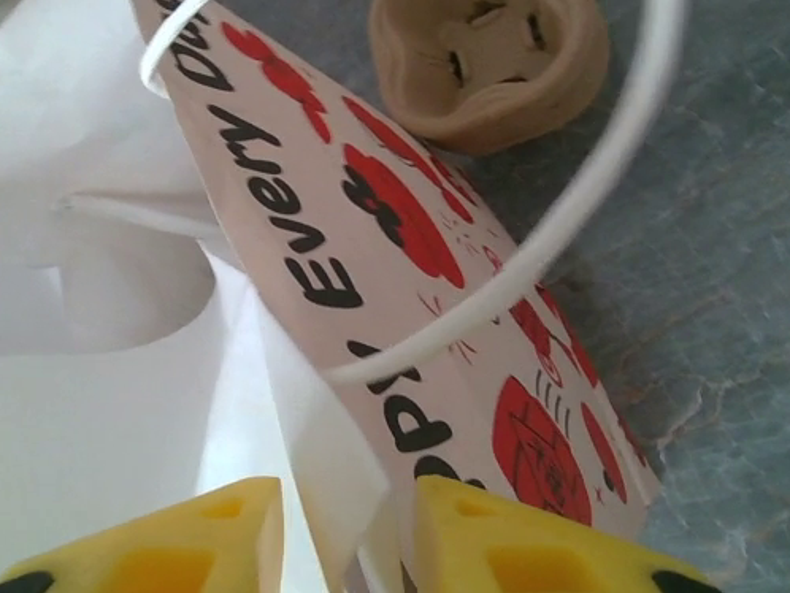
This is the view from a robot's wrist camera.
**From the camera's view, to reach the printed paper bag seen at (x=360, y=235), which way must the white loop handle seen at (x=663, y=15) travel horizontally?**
left

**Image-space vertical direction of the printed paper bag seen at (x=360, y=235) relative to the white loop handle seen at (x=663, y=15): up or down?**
down

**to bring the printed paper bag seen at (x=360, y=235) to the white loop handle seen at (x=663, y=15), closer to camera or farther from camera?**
farther

